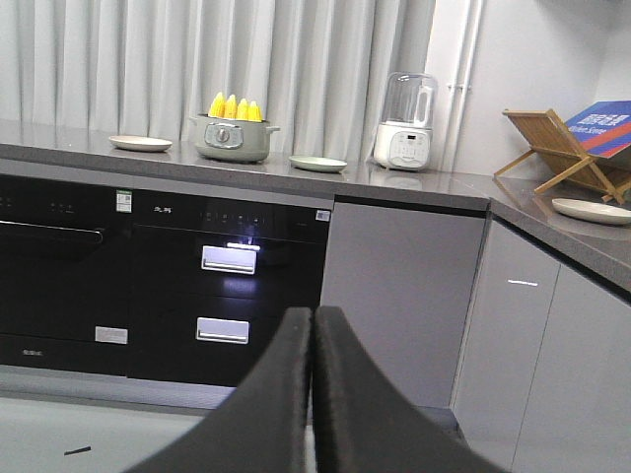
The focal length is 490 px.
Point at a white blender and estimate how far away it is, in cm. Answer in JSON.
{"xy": [405, 123], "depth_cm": 185.3}
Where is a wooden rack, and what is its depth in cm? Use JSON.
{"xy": [561, 148], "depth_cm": 168.3}
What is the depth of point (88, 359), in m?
1.585
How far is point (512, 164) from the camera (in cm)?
203.8
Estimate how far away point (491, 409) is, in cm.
136.8
